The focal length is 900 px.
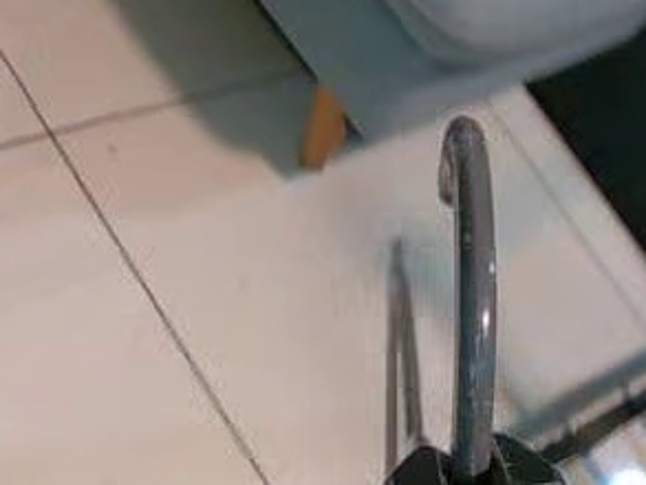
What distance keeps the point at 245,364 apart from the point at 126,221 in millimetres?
193

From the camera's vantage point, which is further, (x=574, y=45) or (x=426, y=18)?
(x=574, y=45)

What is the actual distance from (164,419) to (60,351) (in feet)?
0.379

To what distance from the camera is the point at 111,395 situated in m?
0.868

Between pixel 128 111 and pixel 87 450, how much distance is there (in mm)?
387

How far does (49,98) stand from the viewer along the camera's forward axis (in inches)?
39.39

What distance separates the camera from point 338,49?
92.0 centimetres

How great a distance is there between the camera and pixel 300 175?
1.082 m

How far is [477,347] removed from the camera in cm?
10.7

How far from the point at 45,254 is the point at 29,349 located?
10.1 centimetres

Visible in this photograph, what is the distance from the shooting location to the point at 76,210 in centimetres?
94.9

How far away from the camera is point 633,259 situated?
1.247 metres

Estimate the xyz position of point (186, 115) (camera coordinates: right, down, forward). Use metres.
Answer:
(-0.152, -0.140, 1.062)

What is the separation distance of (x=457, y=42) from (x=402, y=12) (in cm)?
5.9

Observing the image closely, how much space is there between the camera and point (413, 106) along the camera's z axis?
0.894 meters

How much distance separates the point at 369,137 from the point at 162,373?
0.320 metres

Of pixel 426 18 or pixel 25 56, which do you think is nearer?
pixel 426 18

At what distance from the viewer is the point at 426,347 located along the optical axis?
3.373ft

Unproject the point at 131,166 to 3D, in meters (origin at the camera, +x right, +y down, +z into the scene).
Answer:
(-0.202, -0.078, 1.000)

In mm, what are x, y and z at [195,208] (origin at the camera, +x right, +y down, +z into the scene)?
(-136, -34, 1001)
